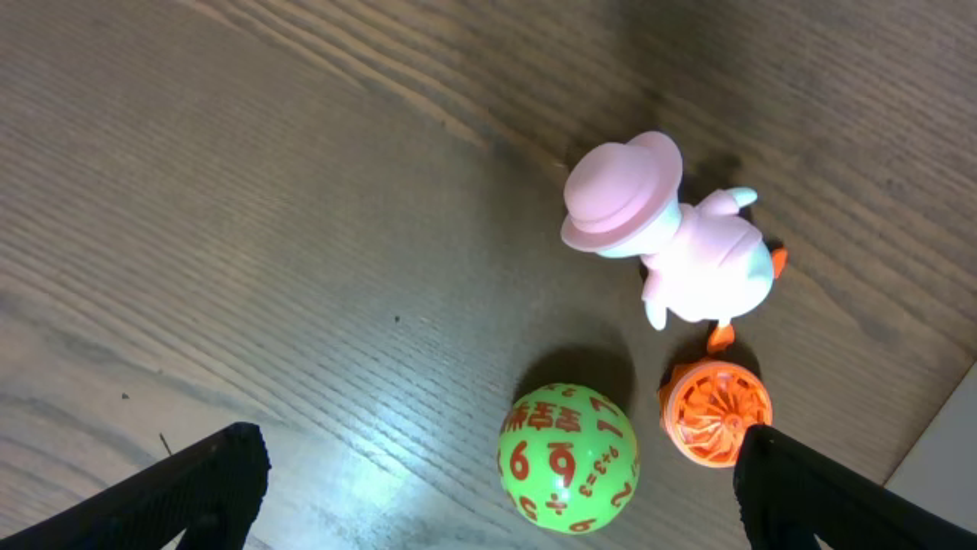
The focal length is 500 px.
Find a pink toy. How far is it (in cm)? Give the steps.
Location: (713, 268)
Opposite edges: (580, 161), (759, 301)
Span in the image = √((759 - 580)² + (301 - 161)²) = 227 px
Actual span ≈ 10.3 cm
Depth = focal length · actual span / span in the image = 500 · 10.3 / 227 = 22.7 cm
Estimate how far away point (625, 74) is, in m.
0.266
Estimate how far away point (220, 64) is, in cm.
27.1
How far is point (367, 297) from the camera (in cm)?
27.0
